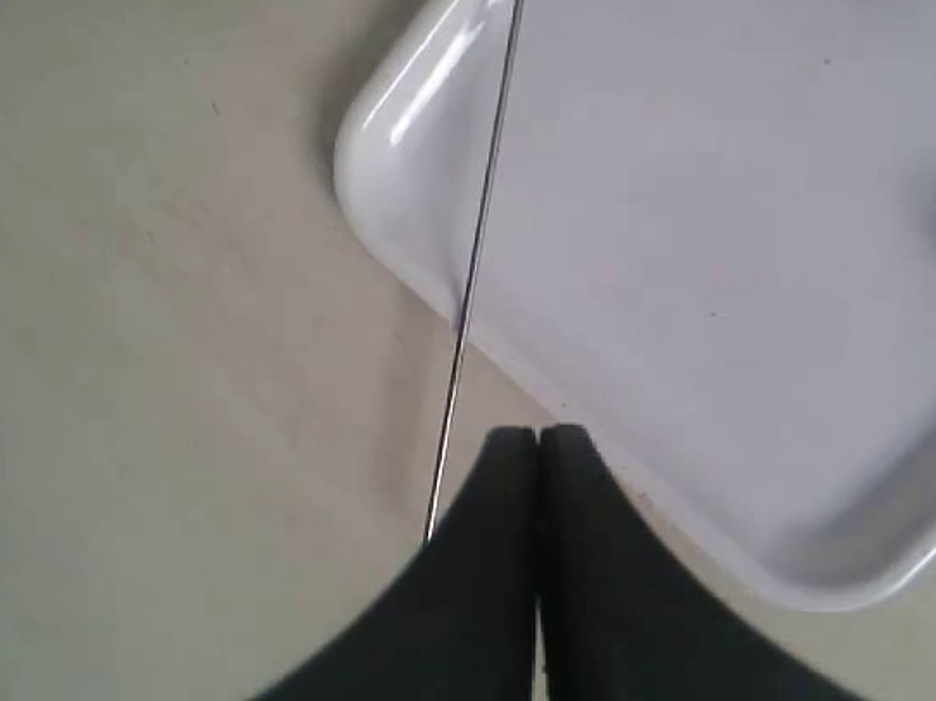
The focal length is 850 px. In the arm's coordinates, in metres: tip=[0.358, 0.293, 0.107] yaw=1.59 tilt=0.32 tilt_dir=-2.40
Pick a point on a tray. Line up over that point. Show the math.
Tray: pixel (783, 166)
Where the gripper would land: (620, 327)
Error right in the image ~ 0.041 m
Error up in the image ~ 0.045 m
Image right, in the arm's axes = (cos(yaw), sin(yaw)) = (cos(1.59), sin(1.59)) = (-0.019, 1.000)
Image up, in the arm's axes = (-sin(yaw), cos(yaw)) = (-1.000, -0.019)
Move = error right * image right + error up * image up = 0.041 * (-0.019, 1.000) + 0.045 * (-1.000, -0.019) = (-0.046, 0.040) m
Target = tip + move = (0.358, 0.293) + (-0.046, 0.040) = (0.312, 0.333) m
Distance to move = sqrt((-0.046)**2 + 0.040**2) = 0.061 m
Already lined up (within 0.02 m)? 0.061 >= 0.02, so no
